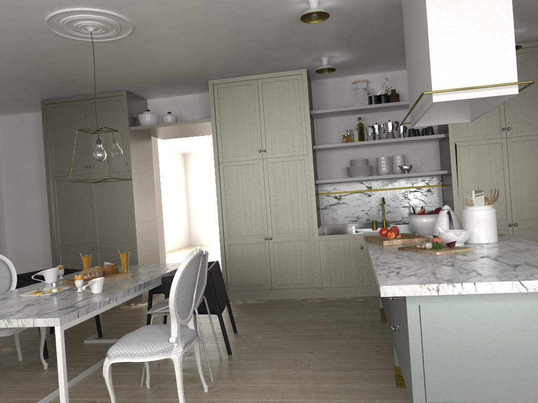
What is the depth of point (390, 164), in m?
4.993
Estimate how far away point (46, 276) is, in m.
3.140
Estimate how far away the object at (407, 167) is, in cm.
489.6
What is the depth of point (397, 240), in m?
3.002
